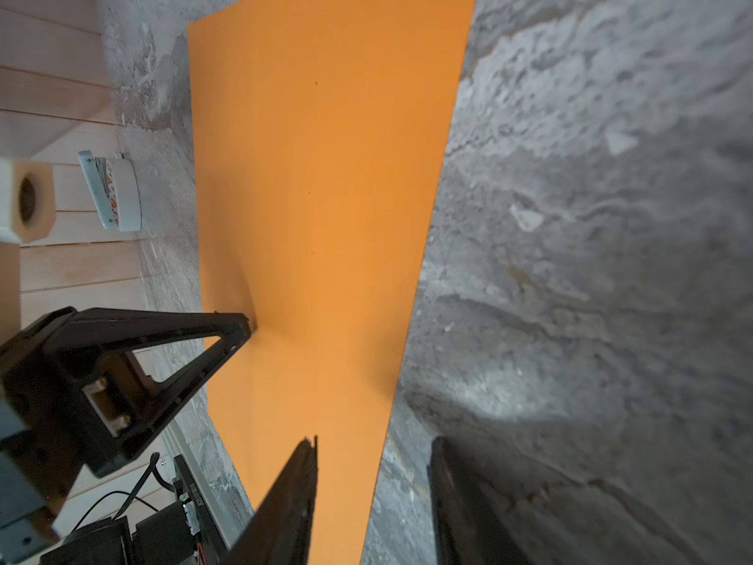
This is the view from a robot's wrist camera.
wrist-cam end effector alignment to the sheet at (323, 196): left 2.2 centimetres, up 6.1 centimetres
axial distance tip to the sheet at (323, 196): 5.7 centimetres
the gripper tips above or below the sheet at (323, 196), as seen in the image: below
